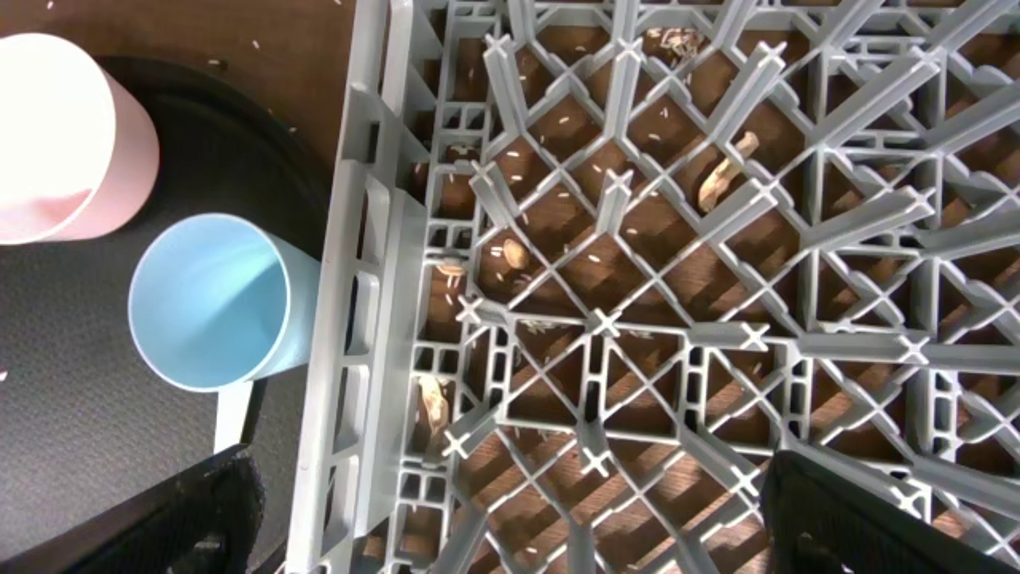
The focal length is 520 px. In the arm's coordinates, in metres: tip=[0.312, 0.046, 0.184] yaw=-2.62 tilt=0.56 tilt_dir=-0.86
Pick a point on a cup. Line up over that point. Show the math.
Cup: at (207, 303)
Spot straight below the gripper: (547, 395)
Error right in the image ~ -0.168 m
Error up in the image ~ 0.046 m
Image right, in the arm's axes = (cos(yaw), sin(yaw)) = (cos(-2.62), sin(-2.62)) = (-0.867, -0.498)
Image up, in the arm's axes = (-sin(yaw), cos(yaw)) = (0.498, -0.867)
Move = error right * image right + error up * image up = -0.168 * (-0.867, -0.498) + 0.046 * (0.498, -0.867) = (0.169, 0.044) m
Target = tip + move = (0.312, 0.046) + (0.169, 0.044) = (0.481, 0.090) m
Distance to move = sqrt(0.169**2 + 0.044**2) = 0.175 m
Lined up already (within 0.02 m)? 0.175 >= 0.02, so no
